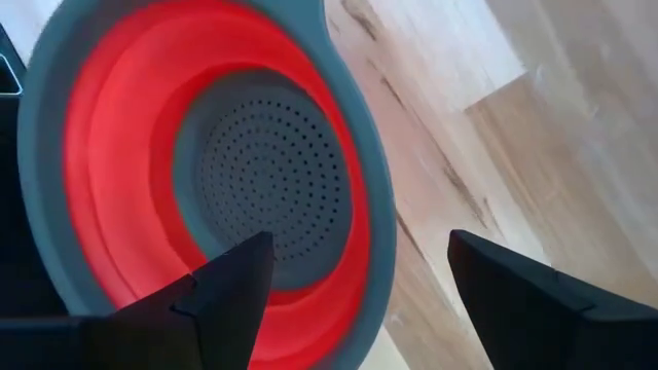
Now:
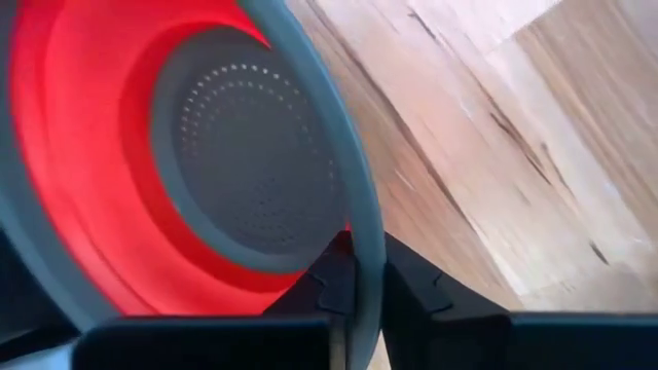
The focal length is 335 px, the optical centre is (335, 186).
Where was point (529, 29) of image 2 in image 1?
[477, 106]
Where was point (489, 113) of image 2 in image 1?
[442, 167]
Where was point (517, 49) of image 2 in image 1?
[466, 120]
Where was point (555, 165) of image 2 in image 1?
[493, 216]
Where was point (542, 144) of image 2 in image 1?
[484, 198]
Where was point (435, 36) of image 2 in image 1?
[401, 101]
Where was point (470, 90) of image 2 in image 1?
[428, 149]
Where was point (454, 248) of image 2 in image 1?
[411, 277]
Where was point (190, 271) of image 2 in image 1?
hidden
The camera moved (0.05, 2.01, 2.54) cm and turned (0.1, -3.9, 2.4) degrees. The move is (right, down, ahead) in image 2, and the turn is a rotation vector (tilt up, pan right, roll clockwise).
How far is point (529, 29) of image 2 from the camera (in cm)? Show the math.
Same point in image 1: (477, 106)
Lens distortion: small
With the camera's turn undone = (477, 106) rotated by (-0.1, 3.9, -2.4) degrees = (501, 98)
Parallax in y = 98 - 29 = 69 px
Pixels from centre = 98 - 186 = -88 px
Depth = (focal length * move down - pixels from centre * move ahead) / parallax = (335 * 2.01 - (-88) * 2.54) / 69 = (673.35 - (-223.52)) / 69 = 896.87 / 69 = 13.0 cm
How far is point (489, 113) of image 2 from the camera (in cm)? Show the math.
Same point in image 1: (442, 167)
Lens distortion: small
With the camera's turn undone = (442, 167) rotated by (-0.1, 3.9, -2.4) degrees = (467, 162)
Parallax in y = 162 - 113 = 49 px
Pixels from centre = 162 - 186 = -24 px
Depth = (focal length * move down - pixels from centre * move ahead) / parallax = (335 * 2.01 - (-24) * 2.54) / 49 = (673.35 - (-60.96)) / 49 = 734.31 / 49 = 15.0 cm
